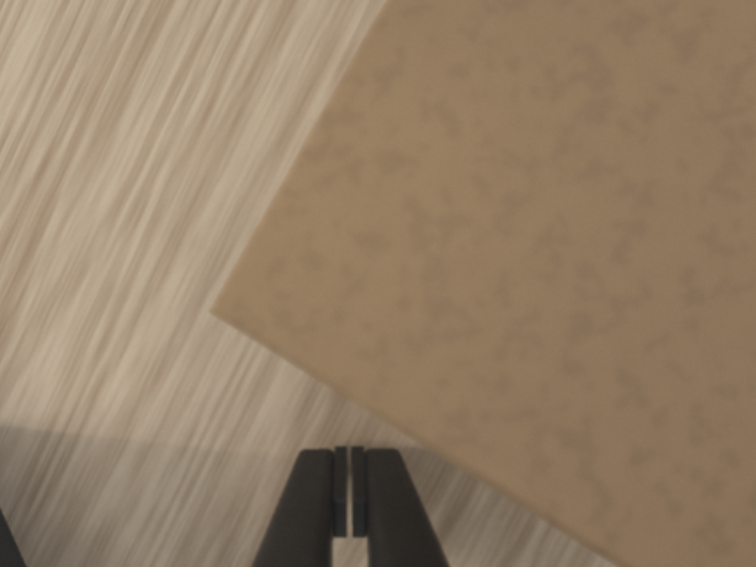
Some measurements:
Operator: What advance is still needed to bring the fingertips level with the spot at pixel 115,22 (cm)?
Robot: 4.9 cm
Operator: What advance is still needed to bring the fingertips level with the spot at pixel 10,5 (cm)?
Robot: 5.5 cm
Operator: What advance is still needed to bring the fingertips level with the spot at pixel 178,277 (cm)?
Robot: 2.3 cm
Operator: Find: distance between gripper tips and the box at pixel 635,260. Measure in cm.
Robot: 6.9 cm
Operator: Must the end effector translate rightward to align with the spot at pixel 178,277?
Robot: nope
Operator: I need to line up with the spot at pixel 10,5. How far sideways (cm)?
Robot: left by 7.6 cm
